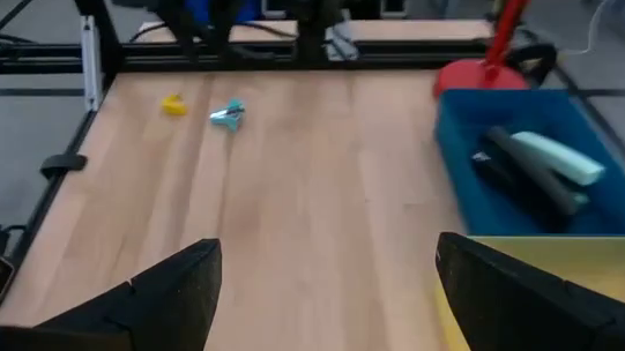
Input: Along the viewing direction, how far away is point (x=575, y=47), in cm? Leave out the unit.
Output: 253.4
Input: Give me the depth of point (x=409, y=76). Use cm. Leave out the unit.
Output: 70.3
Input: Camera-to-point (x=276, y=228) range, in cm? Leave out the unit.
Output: 47.0
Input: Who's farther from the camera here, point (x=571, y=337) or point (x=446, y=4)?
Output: point (x=446, y=4)
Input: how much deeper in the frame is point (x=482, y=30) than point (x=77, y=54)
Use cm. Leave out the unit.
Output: 11.5
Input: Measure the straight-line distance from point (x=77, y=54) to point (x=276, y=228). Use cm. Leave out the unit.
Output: 54.5
